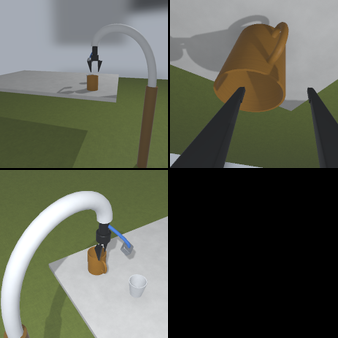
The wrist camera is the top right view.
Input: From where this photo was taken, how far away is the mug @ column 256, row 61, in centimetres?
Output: 15.2 cm
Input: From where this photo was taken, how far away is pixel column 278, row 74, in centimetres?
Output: 15.5 cm
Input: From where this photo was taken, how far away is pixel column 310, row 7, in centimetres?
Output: 17.2 cm
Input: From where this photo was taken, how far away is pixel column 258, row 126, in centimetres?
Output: 242.4 cm
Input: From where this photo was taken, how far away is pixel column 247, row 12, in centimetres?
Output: 20.2 cm
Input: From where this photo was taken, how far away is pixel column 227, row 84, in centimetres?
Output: 20.9 cm
